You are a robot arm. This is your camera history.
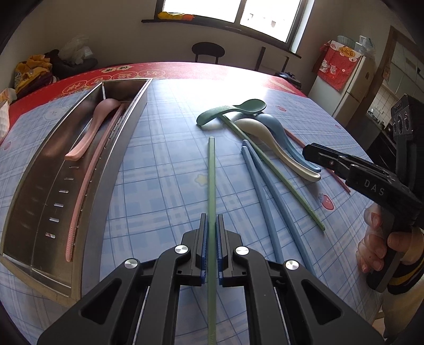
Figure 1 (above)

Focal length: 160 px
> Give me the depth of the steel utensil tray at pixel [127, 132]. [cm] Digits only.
15.1
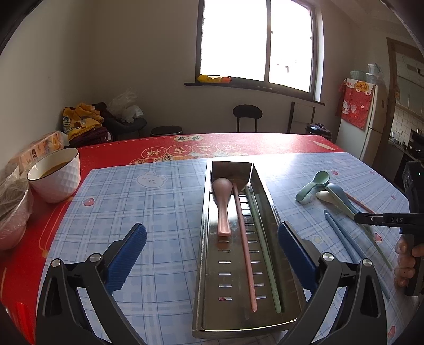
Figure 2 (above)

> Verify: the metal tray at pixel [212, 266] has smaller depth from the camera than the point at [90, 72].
yes
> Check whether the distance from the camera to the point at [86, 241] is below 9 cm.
no
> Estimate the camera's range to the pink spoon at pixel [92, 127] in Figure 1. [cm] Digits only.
16.4
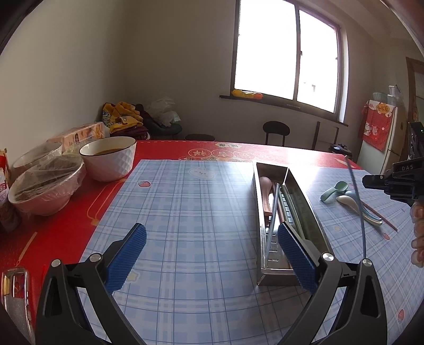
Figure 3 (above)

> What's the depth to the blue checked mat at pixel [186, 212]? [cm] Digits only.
25.7
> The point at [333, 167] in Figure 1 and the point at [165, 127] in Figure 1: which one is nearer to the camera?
point at [333, 167] in Figure 1
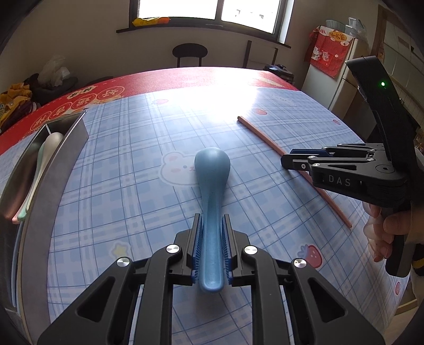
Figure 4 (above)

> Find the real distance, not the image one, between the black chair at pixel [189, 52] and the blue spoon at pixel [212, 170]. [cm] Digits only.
113.3
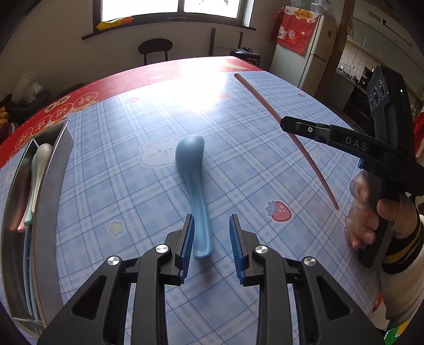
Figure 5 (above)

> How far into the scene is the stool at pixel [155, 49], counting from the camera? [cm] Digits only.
83.0
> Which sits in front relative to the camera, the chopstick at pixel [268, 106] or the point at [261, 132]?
chopstick at pixel [268, 106]
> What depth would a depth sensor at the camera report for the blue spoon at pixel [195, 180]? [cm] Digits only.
16.4
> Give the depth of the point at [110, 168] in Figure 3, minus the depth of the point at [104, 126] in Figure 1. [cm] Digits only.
11.4
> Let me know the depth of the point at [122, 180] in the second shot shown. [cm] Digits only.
31.1
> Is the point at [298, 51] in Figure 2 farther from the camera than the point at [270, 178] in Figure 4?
yes
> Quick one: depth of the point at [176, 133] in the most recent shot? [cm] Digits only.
21.4
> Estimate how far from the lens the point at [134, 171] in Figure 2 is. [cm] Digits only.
34.4
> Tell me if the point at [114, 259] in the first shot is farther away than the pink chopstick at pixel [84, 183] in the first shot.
no
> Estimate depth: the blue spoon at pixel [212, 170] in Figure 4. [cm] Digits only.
14.5
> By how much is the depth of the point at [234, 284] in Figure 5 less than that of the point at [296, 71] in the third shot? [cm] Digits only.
110.9
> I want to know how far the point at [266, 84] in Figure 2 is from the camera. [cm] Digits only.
132.8
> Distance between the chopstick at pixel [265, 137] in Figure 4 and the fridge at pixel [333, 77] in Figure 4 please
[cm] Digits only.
161.5
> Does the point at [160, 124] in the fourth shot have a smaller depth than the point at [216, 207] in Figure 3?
yes
